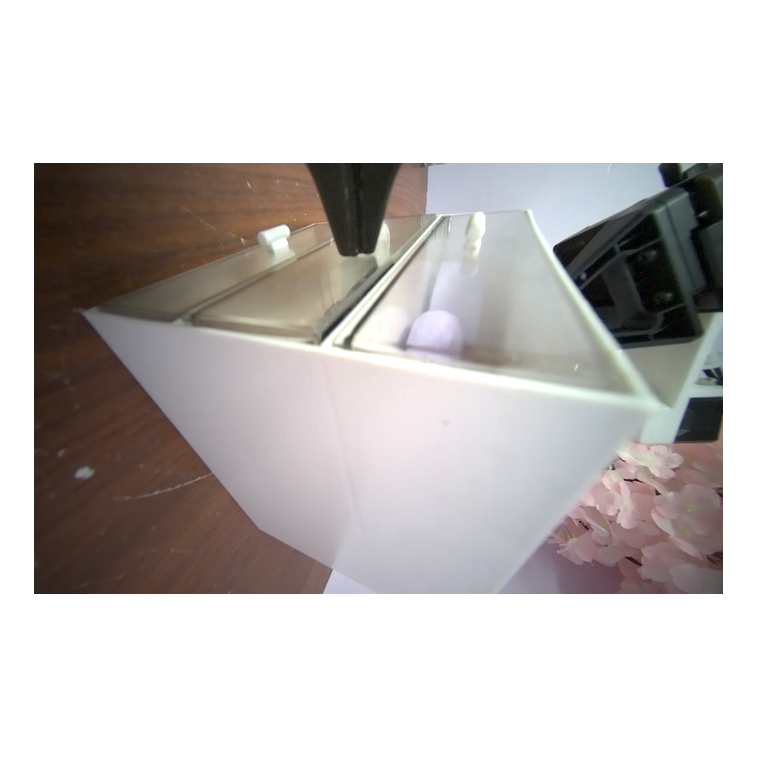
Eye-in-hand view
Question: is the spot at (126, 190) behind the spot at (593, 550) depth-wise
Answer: no

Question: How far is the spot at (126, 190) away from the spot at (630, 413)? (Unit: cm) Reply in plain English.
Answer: Between the spot at (126, 190) and the spot at (630, 413), the distance is 15.8 centimetres.

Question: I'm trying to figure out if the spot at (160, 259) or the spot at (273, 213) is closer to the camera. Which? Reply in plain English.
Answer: Between the spot at (160, 259) and the spot at (273, 213), the one more in the foreground is the spot at (160, 259).

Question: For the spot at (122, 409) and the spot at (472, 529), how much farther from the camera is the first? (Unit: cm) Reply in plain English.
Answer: The camera's distance to the spot at (122, 409) is greater than its distance to the spot at (472, 529) by 2.6 centimetres.

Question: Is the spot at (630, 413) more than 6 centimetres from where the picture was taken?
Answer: no

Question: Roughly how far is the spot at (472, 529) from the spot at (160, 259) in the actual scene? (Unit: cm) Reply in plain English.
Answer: The straight-line distance between the spot at (472, 529) and the spot at (160, 259) is 15.3 centimetres.

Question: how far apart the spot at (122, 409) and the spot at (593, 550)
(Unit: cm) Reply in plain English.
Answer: As the crow flies, the spot at (122, 409) to the spot at (593, 550) is 47.6 centimetres.

